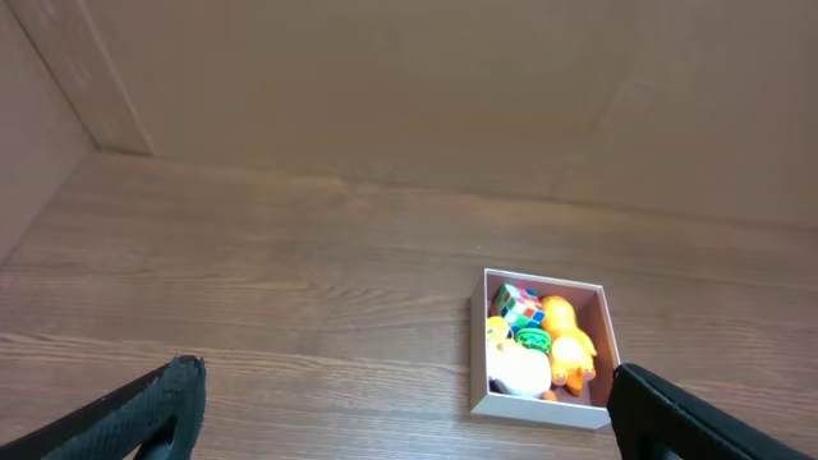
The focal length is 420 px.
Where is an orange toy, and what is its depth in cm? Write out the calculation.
Location: (571, 349)
Endpoints: (560, 297), (579, 393)
Size in pixels = √((579 − 560)² + (393 − 297)²) = 98 px
Actual size ≈ 14.3 cm
Depth = focal length × actual size ÷ size in pixels = 420 × 14.3 ÷ 98 = 61.3 cm
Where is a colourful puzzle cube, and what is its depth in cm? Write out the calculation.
Location: (515, 306)
Endpoints: (499, 291), (538, 324)
Size in pixels = √((538 − 499)² + (324 − 291)²) = 51 px
Actual size ≈ 7.5 cm
Depth = focal length × actual size ÷ size in pixels = 420 × 7.5 ÷ 51 = 61.8 cm
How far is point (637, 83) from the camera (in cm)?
66.6
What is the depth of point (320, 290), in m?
0.681
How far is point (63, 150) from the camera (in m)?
0.729
